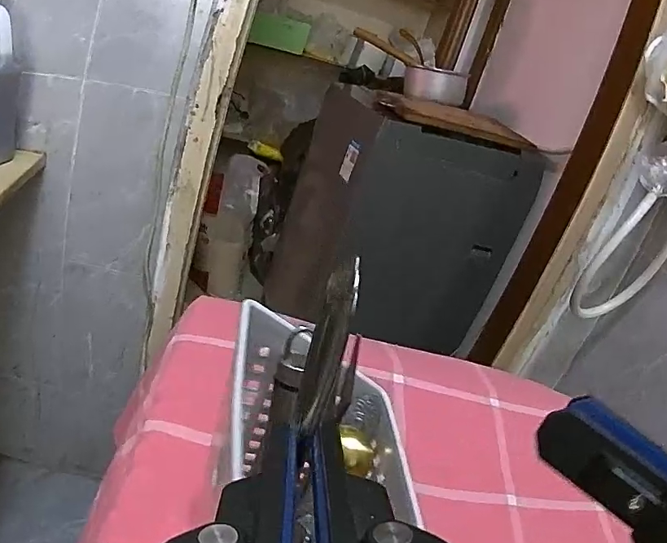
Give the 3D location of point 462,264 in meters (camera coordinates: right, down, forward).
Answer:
(0.346, -0.021, 1.321)

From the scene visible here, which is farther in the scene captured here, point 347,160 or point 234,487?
point 347,160

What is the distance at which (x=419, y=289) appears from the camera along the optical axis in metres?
1.336

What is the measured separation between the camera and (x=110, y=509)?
260mm

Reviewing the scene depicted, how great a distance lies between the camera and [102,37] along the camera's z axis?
1.924 feet

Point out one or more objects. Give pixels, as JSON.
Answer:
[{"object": "flat grey metal blade", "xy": [339, 329]}]

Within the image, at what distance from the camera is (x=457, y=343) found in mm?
1461

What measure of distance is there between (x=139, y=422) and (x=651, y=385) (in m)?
0.857

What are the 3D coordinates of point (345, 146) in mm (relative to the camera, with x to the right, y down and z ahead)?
(33, -321, 1263)

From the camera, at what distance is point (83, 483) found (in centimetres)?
98.2

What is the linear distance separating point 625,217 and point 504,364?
41.3 centimetres

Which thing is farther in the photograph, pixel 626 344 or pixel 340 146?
pixel 340 146

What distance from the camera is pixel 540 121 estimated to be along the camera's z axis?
1.339m

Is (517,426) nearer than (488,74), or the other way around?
(517,426)

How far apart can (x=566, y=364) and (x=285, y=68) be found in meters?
1.478

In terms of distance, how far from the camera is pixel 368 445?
0.710 ft

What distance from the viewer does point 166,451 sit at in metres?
0.311

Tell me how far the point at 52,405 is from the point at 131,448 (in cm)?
73.2
